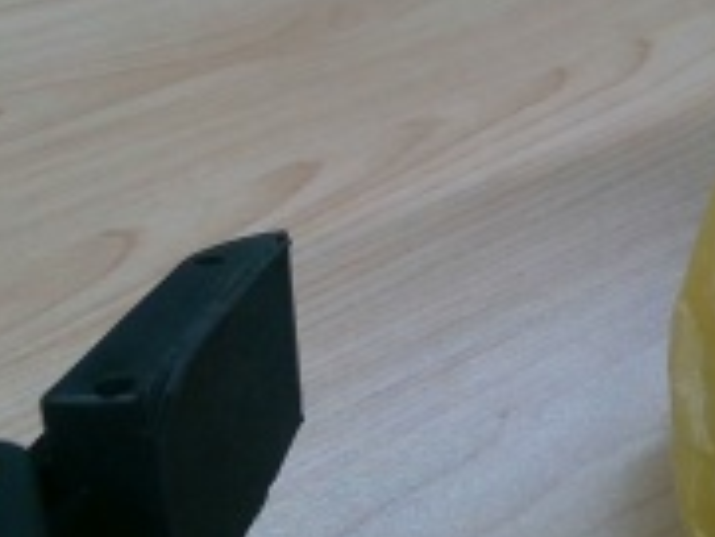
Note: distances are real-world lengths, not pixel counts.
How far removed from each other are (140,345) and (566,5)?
0.239m

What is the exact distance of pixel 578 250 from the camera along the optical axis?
214mm

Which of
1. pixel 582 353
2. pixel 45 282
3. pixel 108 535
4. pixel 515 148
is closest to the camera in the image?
pixel 108 535

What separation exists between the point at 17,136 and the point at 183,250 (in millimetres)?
65

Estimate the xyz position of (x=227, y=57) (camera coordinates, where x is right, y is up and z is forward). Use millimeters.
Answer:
(-38, 64, 269)

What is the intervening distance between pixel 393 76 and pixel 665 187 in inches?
3.49

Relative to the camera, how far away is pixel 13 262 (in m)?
0.222

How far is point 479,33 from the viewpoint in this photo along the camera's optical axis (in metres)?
0.272

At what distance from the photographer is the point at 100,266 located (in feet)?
0.721

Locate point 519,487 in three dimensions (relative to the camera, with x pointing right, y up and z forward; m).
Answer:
(0.034, -0.045, 0.176)

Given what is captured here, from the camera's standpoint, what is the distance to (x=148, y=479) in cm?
7.3

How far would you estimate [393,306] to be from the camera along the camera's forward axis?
0.207 m

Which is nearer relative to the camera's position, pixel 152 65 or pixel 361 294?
pixel 361 294

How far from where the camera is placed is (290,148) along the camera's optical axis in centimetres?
24.2

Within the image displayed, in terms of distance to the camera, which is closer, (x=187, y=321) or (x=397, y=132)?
(x=187, y=321)

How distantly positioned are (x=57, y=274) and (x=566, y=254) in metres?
0.124

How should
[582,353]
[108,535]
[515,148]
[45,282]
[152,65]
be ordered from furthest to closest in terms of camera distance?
[152,65] → [515,148] → [45,282] → [582,353] → [108,535]

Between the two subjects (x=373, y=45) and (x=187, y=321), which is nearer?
(x=187, y=321)

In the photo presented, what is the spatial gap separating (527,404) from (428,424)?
2.2 centimetres

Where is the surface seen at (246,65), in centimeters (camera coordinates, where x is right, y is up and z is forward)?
(-3.2, 6.2, 26.6)

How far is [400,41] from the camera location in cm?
27.1

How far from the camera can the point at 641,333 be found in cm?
19.7

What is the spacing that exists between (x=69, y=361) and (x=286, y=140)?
0.082 meters
